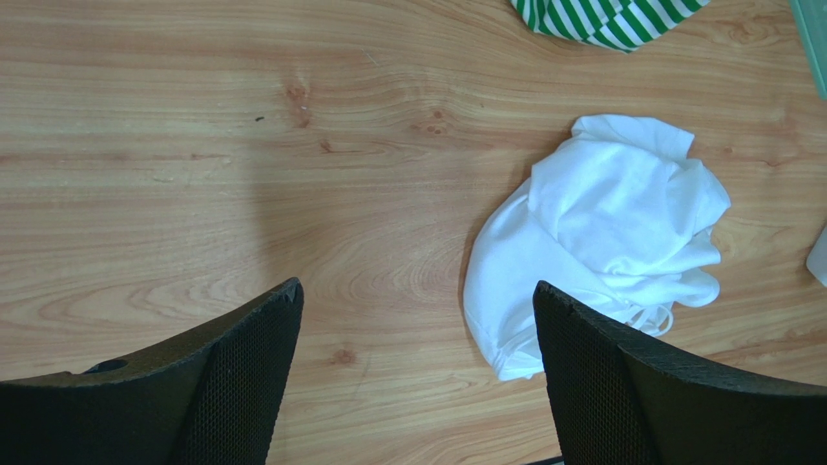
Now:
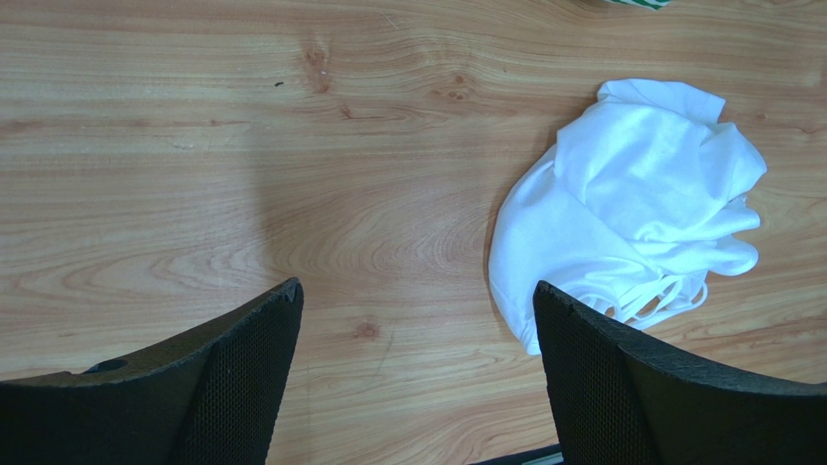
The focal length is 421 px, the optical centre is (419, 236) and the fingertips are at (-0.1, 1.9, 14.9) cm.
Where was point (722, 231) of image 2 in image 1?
[685, 265]
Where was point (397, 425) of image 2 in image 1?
[372, 448]
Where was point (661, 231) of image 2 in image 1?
[629, 265]
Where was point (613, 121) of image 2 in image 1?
[585, 158]
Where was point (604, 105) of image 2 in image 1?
[577, 142]
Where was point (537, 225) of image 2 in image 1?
[510, 257]
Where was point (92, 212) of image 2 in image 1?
[70, 244]
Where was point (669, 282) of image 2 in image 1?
[636, 310]
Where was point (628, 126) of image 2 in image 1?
[599, 163]
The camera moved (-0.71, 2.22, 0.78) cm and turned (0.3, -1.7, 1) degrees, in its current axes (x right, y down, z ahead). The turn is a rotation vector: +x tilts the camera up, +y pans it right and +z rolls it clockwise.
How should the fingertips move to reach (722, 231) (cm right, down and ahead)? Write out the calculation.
Same point in image 1: (685, 265)
Lens distortion: small
Corrected for the turn = (685, 265) rotated by (-0.3, 1.7, -1) degrees = (703, 263)
Disparity in y = 263 − 231 = 32 px
Pixels from centre = 263 − 236 = 27 px
Depth = (focal length × move down − pixels from centre × move ahead) ÷ disparity = (421 × 2.22 − 27 × 0.78) ÷ 32 = (934.62 − 21.06) ÷ 32 = 913.56 ÷ 32 = 28.5 cm
Right of the camera ≈ 20.7 cm
Down from the camera ≈ -0.4 cm
Offset = (right, down, depth) − fingertips = (20.7, -0.4, 28.5) − (-0.1, 1.9, 14.9) = (20.8, -2.3, 13.6) cm
Between the fingers? no
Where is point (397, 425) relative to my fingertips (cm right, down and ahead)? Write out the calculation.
Same point in image 1: (372, 448)
Lens distortion: small
Corrected for the turn = (372, 448) rotated by (-0.3, 1.7, -1) degrees = (388, 451)
Disparity in y = 451 − 425 = 26 px
Pixels from centre = 451 − 236 = 215 px
Depth = (focal length × move down − pixels from centre × move ahead) ÷ disparity = (421 × 2.22 − 215 × 0.78) ÷ 26 = (934.62 − 167.7) ÷ 26 = 766.92 ÷ 26 = 29.5 cm
Right of the camera ≈ -1.5 cm
Down from the camera ≈ 13.4 cm
Offset = (right, down, depth) − fingertips = (-1.5, 13.4, 29.5) − (-0.1, 1.9, 14.9) = (-1.4, 11.5, 14.6) cm
Between the fingers? no
